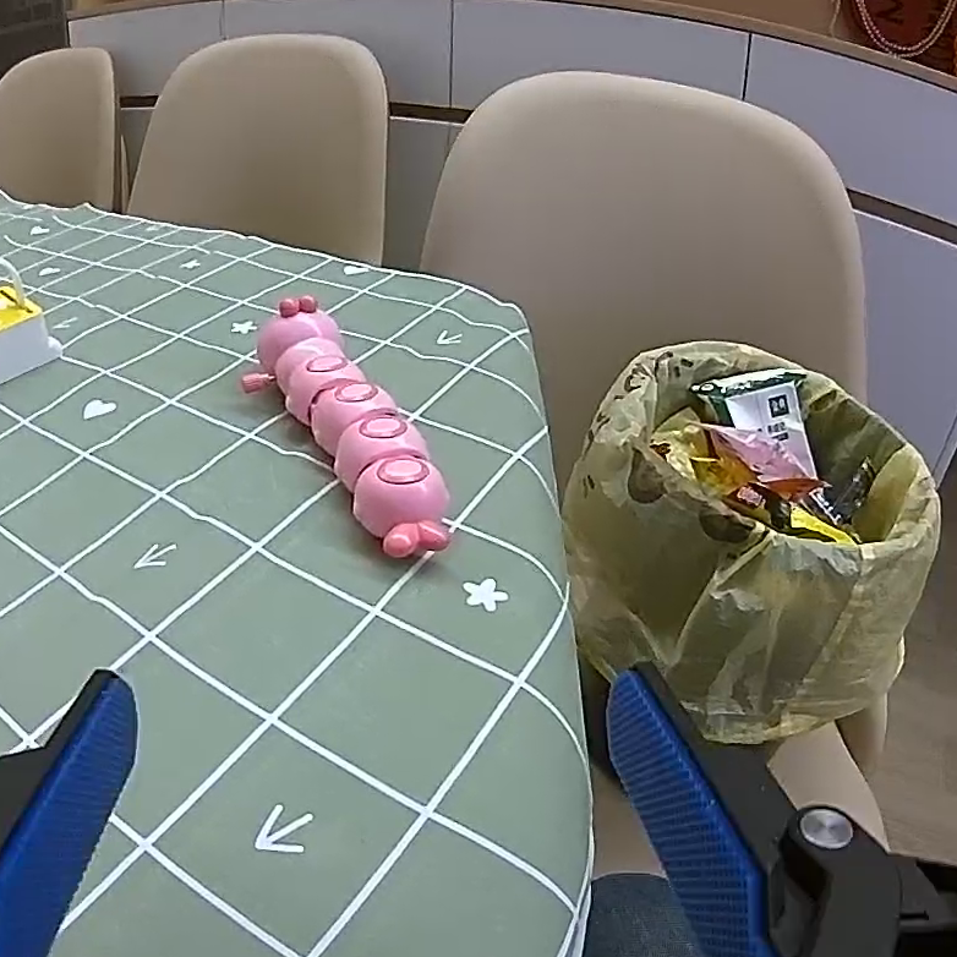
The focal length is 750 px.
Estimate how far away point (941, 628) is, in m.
1.180
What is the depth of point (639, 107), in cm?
54.4
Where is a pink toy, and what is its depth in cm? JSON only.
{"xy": [359, 398], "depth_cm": 27.8}
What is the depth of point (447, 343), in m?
0.370
